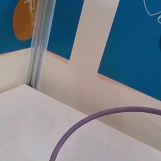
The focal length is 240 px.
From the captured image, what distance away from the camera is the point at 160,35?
0.68m

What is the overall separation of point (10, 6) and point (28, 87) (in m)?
0.28

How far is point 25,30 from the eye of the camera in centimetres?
80.1

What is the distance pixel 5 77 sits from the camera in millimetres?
800

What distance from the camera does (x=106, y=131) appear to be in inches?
28.67

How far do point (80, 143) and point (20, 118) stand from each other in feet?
0.62

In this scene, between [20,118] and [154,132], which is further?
[154,132]

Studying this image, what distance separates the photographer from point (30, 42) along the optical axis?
84.7cm

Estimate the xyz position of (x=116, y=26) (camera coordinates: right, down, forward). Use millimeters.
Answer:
(112, -165, 736)

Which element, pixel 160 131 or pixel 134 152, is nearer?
pixel 134 152

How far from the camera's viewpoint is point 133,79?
0.75m

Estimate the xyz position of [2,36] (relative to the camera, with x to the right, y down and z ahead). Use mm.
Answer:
(-226, -126, 718)

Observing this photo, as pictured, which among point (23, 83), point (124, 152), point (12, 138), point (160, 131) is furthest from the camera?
point (23, 83)

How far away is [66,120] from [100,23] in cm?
32.0

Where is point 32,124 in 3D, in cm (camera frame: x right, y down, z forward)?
(-13.5, 12.4, 67.4)

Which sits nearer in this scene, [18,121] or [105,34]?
[18,121]

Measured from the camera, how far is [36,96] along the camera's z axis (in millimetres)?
819

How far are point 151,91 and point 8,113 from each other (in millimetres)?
437

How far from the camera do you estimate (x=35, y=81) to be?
3.006ft

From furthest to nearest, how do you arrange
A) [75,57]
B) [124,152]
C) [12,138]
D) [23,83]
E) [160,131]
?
[23,83] > [75,57] > [160,131] > [124,152] > [12,138]

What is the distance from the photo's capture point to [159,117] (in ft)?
2.42

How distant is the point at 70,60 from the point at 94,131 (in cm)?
27.4

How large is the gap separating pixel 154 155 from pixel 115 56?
13.05 inches
